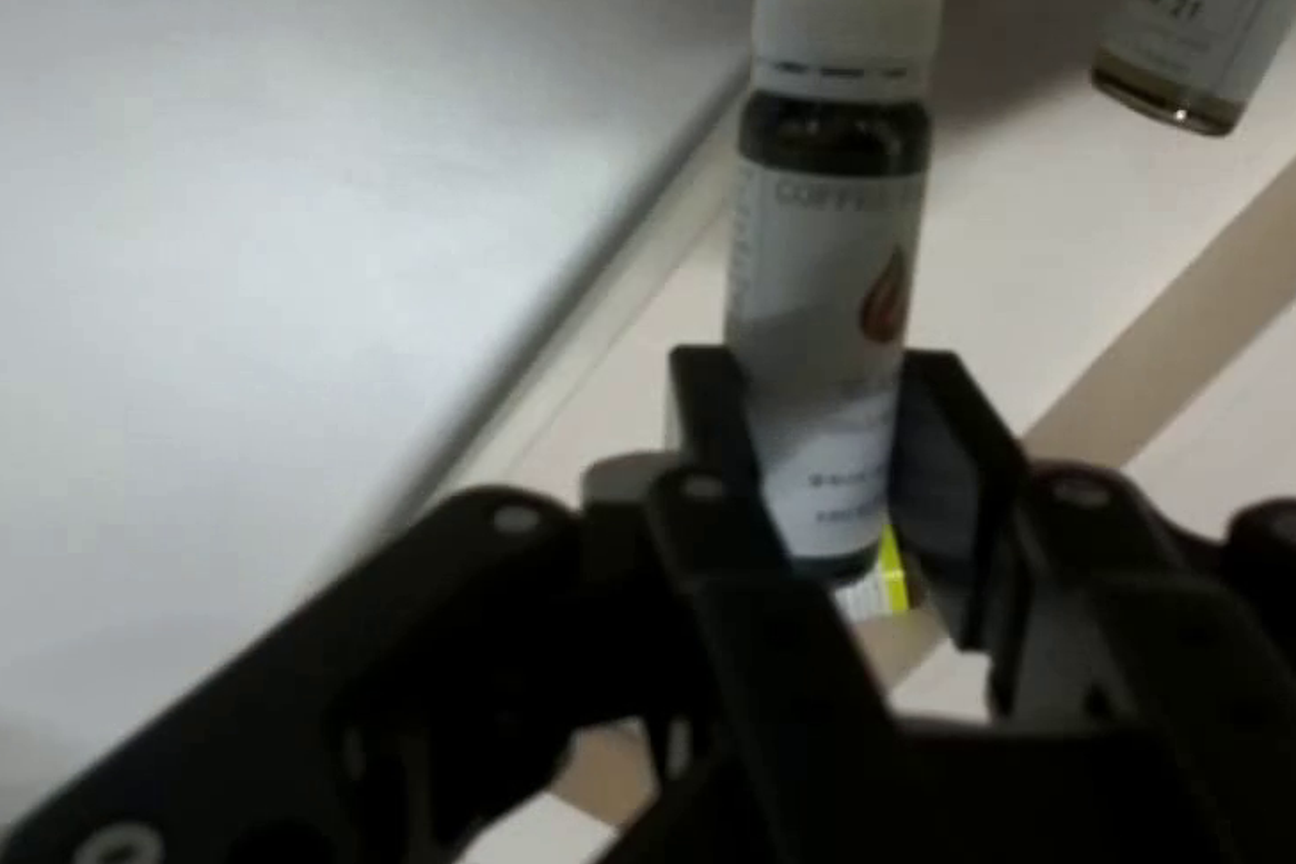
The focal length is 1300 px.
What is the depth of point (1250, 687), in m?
0.092
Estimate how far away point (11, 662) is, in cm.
28.7
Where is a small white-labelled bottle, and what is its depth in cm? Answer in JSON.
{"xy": [836, 137], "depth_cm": 15.2}
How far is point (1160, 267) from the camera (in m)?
0.243
